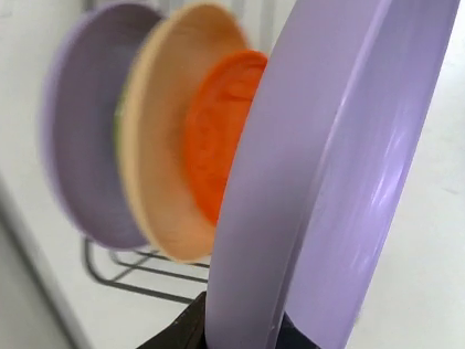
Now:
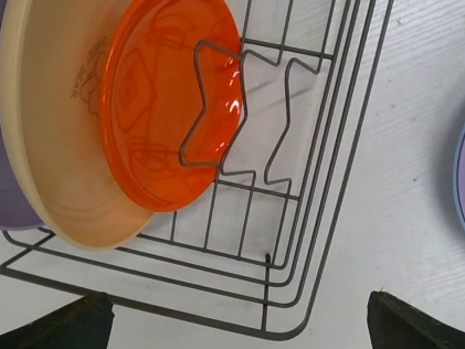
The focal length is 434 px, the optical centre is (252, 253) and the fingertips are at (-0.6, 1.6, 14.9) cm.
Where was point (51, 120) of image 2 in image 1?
[151, 167]
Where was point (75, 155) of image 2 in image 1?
[167, 190]
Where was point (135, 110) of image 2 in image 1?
[209, 153]
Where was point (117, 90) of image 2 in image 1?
[196, 141]
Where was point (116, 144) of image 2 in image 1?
[196, 180]
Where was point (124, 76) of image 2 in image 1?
[200, 130]
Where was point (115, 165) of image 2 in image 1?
[195, 195]
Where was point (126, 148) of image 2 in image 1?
[203, 182]
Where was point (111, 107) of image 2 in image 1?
[191, 153]
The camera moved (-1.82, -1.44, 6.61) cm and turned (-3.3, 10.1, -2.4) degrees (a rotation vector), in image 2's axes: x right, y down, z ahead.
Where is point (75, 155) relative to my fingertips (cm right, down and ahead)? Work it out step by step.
Match in image 1: (167, 190)
Lens distortion: small, but there's too little parallax to triangulate reliably
Depth ≈ 25.0 cm
Right of the camera = (x − centre x) × depth ÷ focal length = (75 − 252) × 25.0 ÷ 434 = -10.2 cm
Down from the camera = (y − centre y) × depth ÷ focal length = (155 − 253) × 25.0 ÷ 434 = -5.6 cm
Offset = (right, down, depth) − fingertips = (-10.2, -5.6, 25.0) − (-0.6, 1.6, 14.9) = (-9.6, -7.2, 10.1) cm
Is that point where the fingertips would close? no
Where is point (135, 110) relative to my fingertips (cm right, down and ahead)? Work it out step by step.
Match in image 1: (209, 153)
Lens distortion: small
Without the rotation = (209, 153) rotated by (3.3, -10.1, 2.4) degrees = (133, 119)
Parallax in y = 119 − 110 = 9 px, too small to triangulate
Depth ≈ 26.1 cm
Right of the camera = (x − centre x) × depth ÷ focal length = (135 − 252) × 26.1 ÷ 434 = -7.0 cm
Down from the camera = (y − centre y) × depth ÷ focal length = (110 − 253) × 26.1 ÷ 434 = -8.6 cm
Offset = (right, down, depth) − fingertips = (-7.0, -8.6, 26.1) − (-0.6, 1.6, 14.9) = (-6.4, -10.2, 11.2) cm
Is that point where the fingertips would close? no
